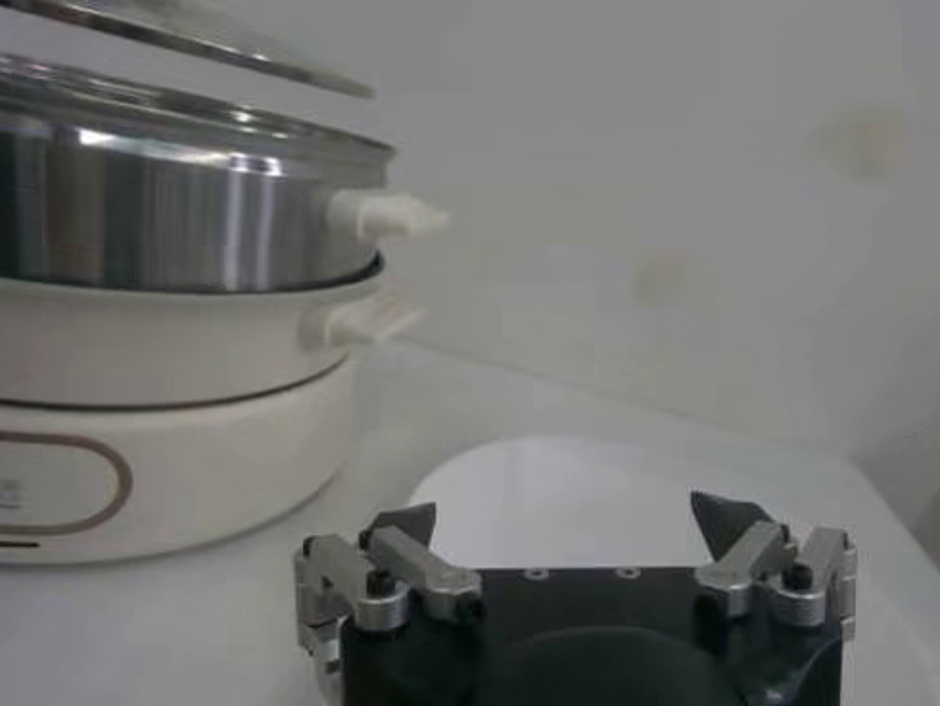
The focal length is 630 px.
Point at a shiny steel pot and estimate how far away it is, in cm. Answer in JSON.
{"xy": [104, 183], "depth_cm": 24.6}
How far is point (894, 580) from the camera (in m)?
0.481
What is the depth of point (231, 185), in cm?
27.4
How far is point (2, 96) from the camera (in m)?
0.228
